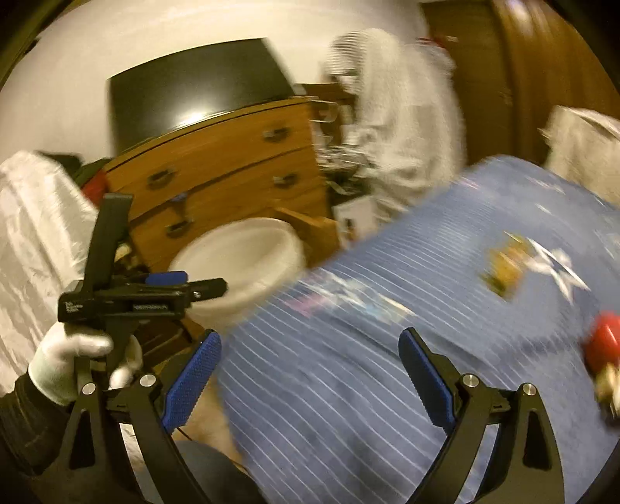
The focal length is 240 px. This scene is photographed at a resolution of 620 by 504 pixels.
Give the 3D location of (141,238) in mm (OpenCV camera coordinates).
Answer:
(-534, -88, 619)

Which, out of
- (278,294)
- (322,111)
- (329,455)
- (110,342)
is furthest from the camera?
(322,111)

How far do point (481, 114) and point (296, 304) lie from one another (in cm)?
249.6

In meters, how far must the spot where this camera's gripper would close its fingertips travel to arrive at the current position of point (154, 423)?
0.095

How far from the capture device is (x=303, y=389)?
0.201 m

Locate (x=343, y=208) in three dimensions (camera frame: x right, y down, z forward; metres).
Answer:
(0.148, -0.252, 1.013)

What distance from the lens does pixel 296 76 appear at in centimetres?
101.0

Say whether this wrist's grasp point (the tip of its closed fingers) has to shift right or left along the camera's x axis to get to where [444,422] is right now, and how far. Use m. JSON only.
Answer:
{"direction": "right", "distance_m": 0.045}

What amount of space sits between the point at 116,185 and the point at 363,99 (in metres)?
1.211

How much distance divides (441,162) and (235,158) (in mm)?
1200

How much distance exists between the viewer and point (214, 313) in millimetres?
317

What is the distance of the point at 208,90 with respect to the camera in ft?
2.381

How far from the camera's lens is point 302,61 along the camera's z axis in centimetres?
98.5

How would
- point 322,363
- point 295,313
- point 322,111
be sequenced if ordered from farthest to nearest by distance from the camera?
point 322,111 → point 295,313 → point 322,363

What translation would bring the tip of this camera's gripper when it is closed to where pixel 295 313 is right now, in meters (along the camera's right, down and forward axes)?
(-0.017, 0.019, 0.145)

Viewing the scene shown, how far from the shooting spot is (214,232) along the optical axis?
0.478 meters

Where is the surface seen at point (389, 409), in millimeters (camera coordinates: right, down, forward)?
(71, 126, 175)

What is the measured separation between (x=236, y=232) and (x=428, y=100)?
1442 millimetres

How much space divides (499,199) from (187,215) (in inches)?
35.29

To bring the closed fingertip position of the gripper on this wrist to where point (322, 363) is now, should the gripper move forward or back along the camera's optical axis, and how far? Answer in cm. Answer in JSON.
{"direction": "forward", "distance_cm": 9.0}

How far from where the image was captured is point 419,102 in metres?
1.016

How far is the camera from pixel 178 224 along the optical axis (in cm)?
67.7

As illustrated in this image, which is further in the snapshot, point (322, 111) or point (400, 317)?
point (322, 111)

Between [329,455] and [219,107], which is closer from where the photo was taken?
[329,455]

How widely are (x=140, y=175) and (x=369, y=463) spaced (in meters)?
0.800

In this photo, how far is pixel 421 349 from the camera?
0.089m
